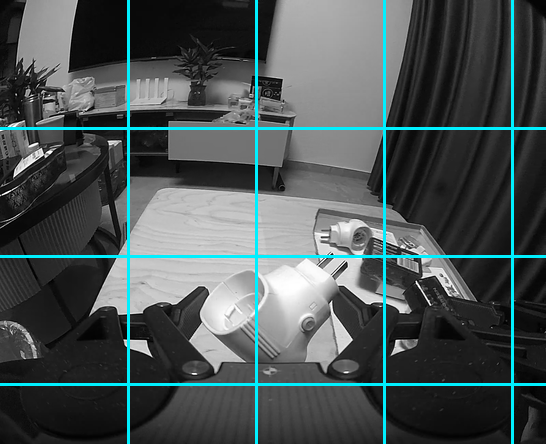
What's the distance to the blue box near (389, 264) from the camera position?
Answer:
Around 30.4 cm.
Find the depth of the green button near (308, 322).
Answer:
Looks like 11.7 cm.
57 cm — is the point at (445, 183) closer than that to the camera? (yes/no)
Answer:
no
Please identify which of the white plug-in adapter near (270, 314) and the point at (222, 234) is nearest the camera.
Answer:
The white plug-in adapter near (270, 314), it seems.
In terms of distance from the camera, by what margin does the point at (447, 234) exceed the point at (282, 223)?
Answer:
Roughly 57.5 cm farther from the camera.
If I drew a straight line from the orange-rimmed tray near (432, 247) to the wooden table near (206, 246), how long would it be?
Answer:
approx 39.3 cm
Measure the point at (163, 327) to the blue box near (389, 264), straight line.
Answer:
About 29.2 cm, straight-line.
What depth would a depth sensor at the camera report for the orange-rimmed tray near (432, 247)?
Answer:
40.4 cm.
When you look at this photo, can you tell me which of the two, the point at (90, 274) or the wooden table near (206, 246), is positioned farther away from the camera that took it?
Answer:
That would be the point at (90, 274).
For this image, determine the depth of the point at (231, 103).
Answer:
Maybe 124.5 cm.
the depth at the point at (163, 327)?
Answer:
Looks like 8.1 cm.
